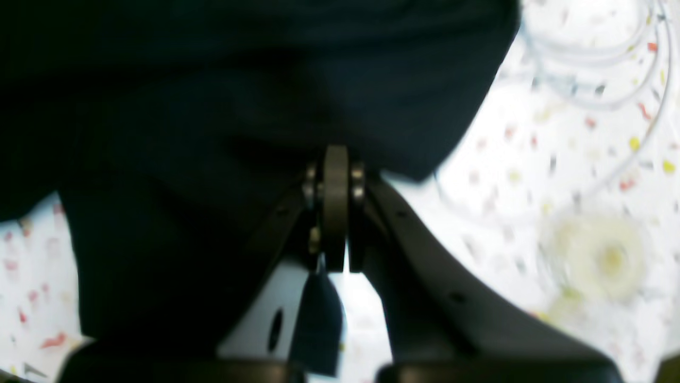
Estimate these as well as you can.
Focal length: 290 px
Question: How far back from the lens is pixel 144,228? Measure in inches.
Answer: 7.7in

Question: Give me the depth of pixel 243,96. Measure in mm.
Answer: 196mm

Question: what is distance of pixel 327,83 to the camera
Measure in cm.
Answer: 20.7cm

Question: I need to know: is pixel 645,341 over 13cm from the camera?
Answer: Yes

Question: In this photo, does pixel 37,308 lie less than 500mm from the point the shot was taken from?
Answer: Yes

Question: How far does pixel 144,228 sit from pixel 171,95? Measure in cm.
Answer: 9.2cm

